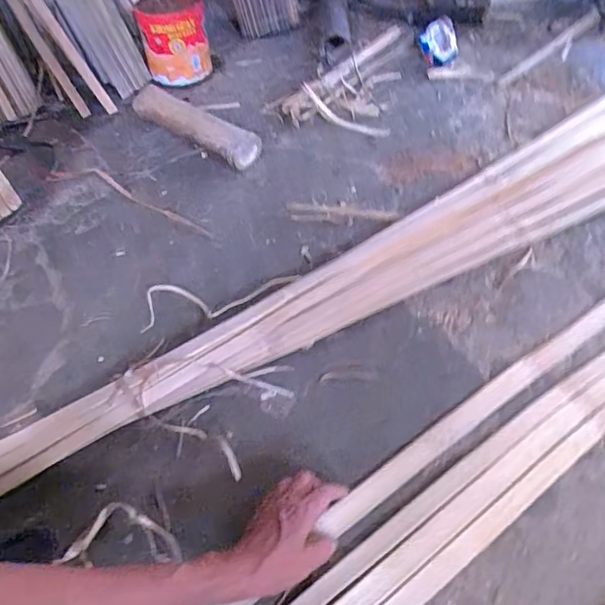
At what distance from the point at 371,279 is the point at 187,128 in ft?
1.726

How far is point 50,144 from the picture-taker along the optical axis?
99.5 cm

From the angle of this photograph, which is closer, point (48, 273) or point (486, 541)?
point (486, 541)

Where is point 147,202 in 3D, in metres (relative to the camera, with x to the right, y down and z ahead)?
(-0.285, -0.184, 0.887)

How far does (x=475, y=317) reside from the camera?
0.705 m

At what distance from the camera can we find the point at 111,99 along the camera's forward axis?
1186 mm

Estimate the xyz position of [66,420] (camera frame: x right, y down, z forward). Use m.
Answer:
(-0.285, 0.142, 0.582)

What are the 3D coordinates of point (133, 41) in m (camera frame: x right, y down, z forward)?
(-0.441, -0.680, 1.256)

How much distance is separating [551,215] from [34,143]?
3.252 feet

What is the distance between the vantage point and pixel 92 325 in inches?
26.94

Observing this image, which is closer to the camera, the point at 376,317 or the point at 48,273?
the point at 376,317

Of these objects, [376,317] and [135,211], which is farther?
[135,211]

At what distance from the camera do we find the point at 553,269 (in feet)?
2.472

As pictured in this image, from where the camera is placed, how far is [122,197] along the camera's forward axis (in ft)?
2.939

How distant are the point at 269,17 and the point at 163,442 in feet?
3.340

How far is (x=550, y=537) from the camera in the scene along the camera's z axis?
0.526 meters

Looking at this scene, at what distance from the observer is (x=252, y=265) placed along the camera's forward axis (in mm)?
757

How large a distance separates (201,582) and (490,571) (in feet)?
0.966

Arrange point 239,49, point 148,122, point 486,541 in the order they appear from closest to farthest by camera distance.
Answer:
point 486,541, point 148,122, point 239,49

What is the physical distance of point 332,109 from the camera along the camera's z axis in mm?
1033

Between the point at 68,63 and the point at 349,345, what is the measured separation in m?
1.035

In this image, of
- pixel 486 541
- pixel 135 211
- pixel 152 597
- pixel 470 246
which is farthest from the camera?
pixel 135 211

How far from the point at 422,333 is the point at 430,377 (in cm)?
6.9
